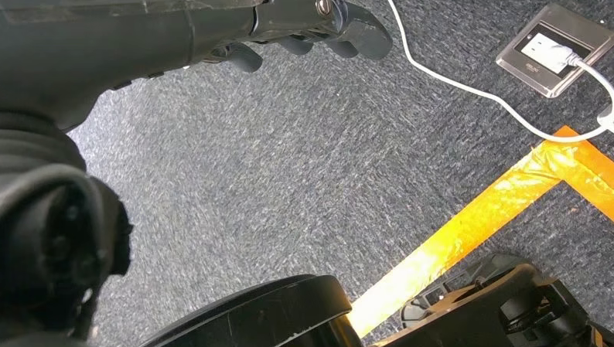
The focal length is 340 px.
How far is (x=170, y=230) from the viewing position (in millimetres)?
1136

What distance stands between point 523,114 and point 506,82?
6.1 cm

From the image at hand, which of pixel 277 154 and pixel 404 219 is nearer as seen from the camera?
pixel 404 219

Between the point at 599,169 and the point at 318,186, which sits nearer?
the point at 599,169

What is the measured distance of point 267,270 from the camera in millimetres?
830

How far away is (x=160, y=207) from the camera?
3.901 feet

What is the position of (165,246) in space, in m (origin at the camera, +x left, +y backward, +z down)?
(0.481, -1.148, 0.248)

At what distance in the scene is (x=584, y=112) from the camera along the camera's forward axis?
458 mm

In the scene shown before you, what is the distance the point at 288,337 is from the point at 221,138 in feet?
3.043

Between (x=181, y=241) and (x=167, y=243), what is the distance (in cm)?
8.9

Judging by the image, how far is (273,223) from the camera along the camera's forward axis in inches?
32.57

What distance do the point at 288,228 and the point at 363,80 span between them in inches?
14.72

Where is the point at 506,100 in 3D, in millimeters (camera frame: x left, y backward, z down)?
(-315, -519, -115)

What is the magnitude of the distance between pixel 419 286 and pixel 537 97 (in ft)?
1.174

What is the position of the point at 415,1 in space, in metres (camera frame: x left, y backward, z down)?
(-0.211, -0.641, -0.334)

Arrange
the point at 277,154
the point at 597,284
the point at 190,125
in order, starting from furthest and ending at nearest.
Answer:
the point at 190,125, the point at 277,154, the point at 597,284

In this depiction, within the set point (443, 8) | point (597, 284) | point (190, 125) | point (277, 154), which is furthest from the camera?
point (190, 125)

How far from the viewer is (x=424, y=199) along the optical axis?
58.8 centimetres

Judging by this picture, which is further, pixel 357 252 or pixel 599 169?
pixel 357 252

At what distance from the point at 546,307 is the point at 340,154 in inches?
21.68

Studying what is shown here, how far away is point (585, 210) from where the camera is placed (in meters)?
0.448

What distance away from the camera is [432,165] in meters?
0.583

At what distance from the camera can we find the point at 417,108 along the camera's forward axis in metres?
0.608
